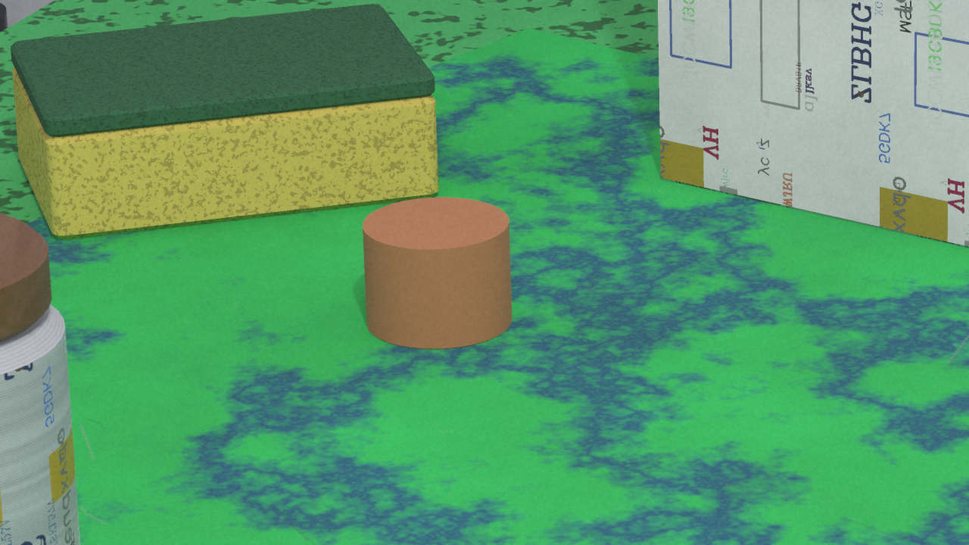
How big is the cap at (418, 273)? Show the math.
True span ~ 3.8 cm
Opposite edges: (365, 275), (510, 270)
Span in the image = sqrt((510 - 365)**2 + (275 - 270)**2) = 145 px
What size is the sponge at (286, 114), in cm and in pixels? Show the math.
True span ~ 12.5 cm
Opposite edges: (17, 142), (435, 99)
Span in the image = sqrt((435 - 17)**2 + (142 - 99)**2) = 420 px
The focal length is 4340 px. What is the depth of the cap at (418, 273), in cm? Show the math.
Distance = focal length * true span / span in the image = 4340 * 3.8 / 145 = 113.7 cm
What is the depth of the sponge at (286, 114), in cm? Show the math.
Distance = focal length * true span / span in the image = 4340 * 12.5 / 420 = 129.2 cm
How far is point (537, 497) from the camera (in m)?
1.04
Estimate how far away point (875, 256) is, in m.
1.18
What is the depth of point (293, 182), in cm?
121.7
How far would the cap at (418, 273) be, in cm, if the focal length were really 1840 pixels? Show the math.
Distance = focal length * true span / span in the image = 1840 * 3.8 / 145 = 48.2 cm
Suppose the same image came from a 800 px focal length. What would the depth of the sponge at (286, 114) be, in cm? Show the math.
Distance = focal length * true span / span in the image = 800 * 12.5 / 420 = 23.8 cm
